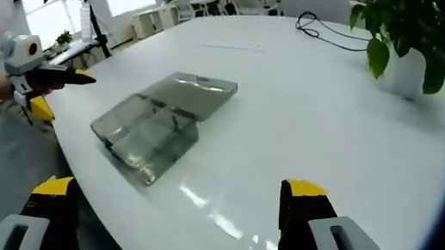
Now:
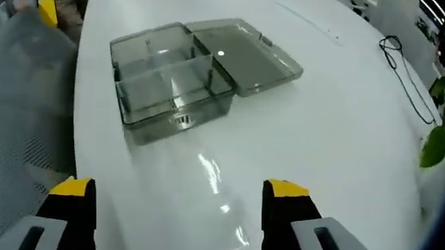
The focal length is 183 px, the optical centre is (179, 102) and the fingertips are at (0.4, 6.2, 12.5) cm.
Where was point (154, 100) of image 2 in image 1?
[142, 153]
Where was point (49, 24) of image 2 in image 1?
[44, 118]
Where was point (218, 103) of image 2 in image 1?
[186, 134]
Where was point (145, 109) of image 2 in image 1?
[138, 162]
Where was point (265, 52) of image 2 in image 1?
[205, 88]
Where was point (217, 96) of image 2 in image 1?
[182, 130]
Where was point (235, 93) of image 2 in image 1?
[196, 121]
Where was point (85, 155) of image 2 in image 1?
[106, 212]
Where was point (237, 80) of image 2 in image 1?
[195, 113]
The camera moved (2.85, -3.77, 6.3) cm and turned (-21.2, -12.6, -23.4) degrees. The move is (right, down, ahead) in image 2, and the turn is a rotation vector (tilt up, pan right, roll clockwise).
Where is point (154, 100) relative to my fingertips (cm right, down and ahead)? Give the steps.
Same point in image 1: (142, 153)
Lens distortion: too large to triangulate
Depth by eye ≈ 22.9 cm
Right of the camera = (x − centre x) × depth ÷ focal length = (154 − 179) × 22.9 ÷ 183 = -3.1 cm
Down from the camera = (y − centre y) × depth ÷ focal length = (100 − 102) × 22.9 ÷ 183 = -0.3 cm
From the fingertips = (right, down, depth) − fingertips = (-3.1, -0.3, 22.9) − (0.4, 6.2, 12.5) = (-3.5, -6.5, 10.4) cm
Would the fingertips close on that exact spot? no
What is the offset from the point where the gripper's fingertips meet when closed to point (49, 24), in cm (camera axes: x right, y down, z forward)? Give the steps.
Same point in image 1: (44, 118)
Lens distortion: too large to triangulate
Depth by eye ≈ 14.7 cm
Right of the camera ≈ -14.0 cm
Down from the camera ≈ -8.4 cm
From the fingertips = (right, down, depth) − fingertips = (-14.0, -8.4, 14.7) − (0.4, 6.2, 12.5) = (-14.4, -14.6, 2.2) cm
Would the fingertips close on that exact spot? no
